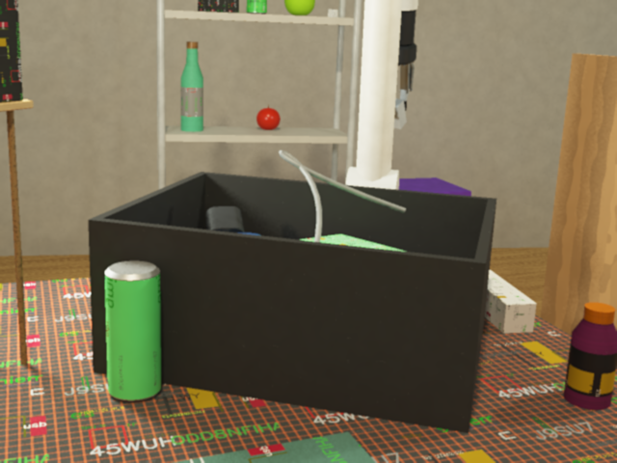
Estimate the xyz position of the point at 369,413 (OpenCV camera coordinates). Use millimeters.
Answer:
(60, 179, 775)

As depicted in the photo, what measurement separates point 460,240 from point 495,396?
9.40 inches

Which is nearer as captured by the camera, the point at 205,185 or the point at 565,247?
the point at 205,185

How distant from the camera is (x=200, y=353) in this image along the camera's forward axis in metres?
0.809

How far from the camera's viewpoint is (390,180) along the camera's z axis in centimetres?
118.8

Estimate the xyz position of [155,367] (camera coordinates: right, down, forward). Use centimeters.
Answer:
(-15.3, 13.7, 78.9)

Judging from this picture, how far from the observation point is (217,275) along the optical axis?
783 mm

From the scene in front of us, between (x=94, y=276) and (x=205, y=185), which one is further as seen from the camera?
(x=205, y=185)

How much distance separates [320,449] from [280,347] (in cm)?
12.5

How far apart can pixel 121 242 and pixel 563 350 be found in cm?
54.3

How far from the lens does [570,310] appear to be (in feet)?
4.577

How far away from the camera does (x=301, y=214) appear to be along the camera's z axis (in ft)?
3.453

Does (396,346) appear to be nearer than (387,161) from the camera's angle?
Yes

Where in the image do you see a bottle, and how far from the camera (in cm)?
[592,359], 79.7 cm

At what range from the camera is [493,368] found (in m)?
0.899

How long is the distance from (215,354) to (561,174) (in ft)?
2.751

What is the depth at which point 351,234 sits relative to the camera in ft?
3.415

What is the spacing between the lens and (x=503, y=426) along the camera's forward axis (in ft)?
2.520

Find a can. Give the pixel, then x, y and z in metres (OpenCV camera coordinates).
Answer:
(133,331), at (-0.170, 0.097, 0.763)
